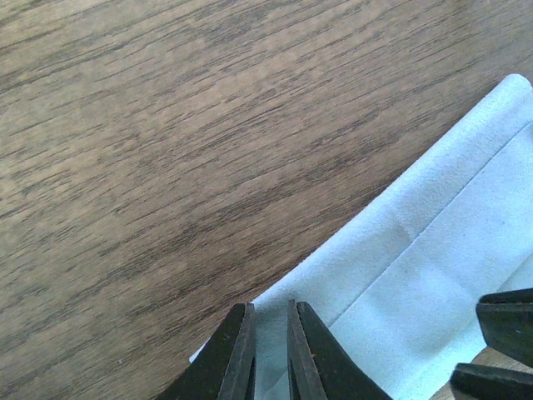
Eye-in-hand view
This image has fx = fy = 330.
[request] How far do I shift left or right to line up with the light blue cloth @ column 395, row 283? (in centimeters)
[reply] 3.8 cm to the right
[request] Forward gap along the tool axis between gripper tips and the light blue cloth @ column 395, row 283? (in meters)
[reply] approximately 0.009 m
